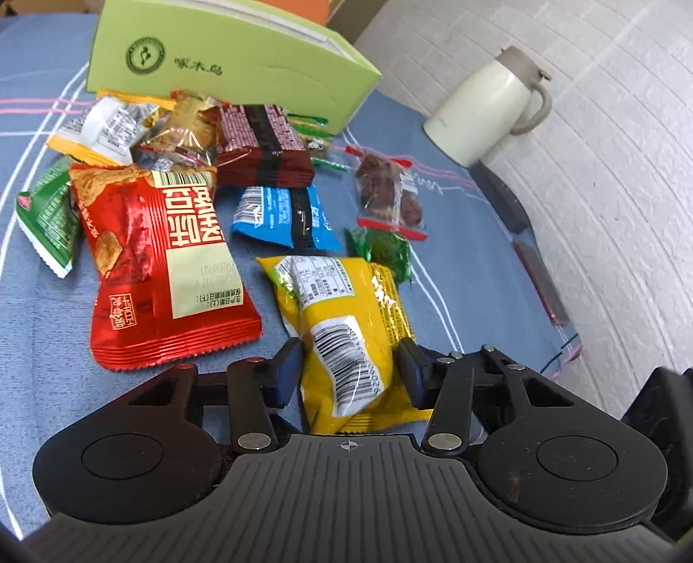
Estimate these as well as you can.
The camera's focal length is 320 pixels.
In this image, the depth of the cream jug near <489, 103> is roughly 0.492 m.
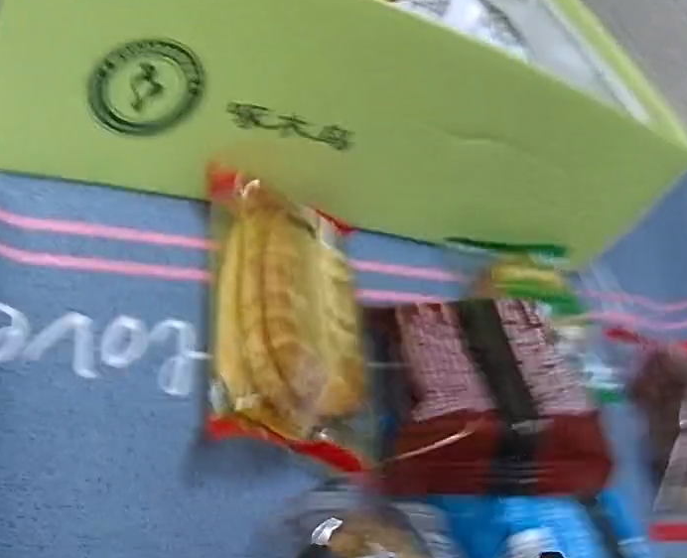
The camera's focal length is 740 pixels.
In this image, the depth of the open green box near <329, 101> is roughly 0.238 m.
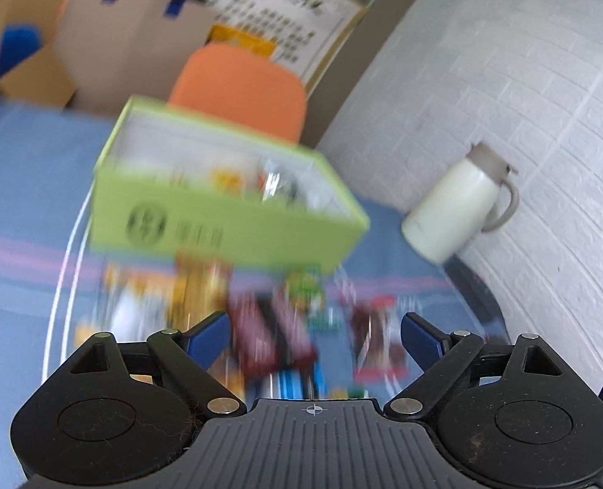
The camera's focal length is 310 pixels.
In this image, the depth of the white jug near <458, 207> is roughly 0.547 m.
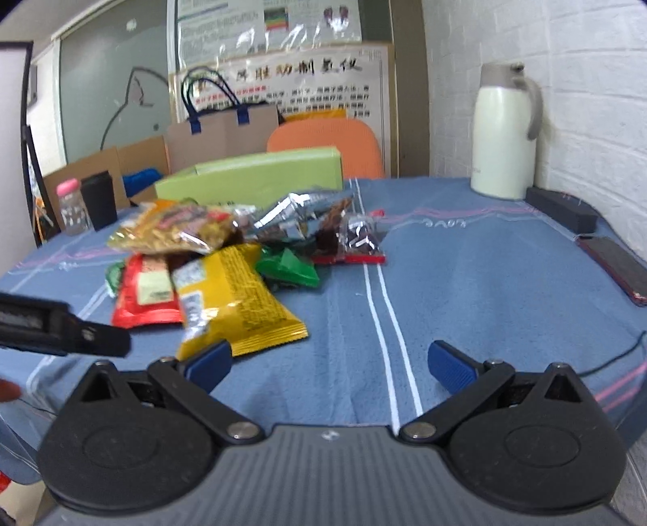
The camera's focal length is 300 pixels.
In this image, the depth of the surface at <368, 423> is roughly 0.146 m.
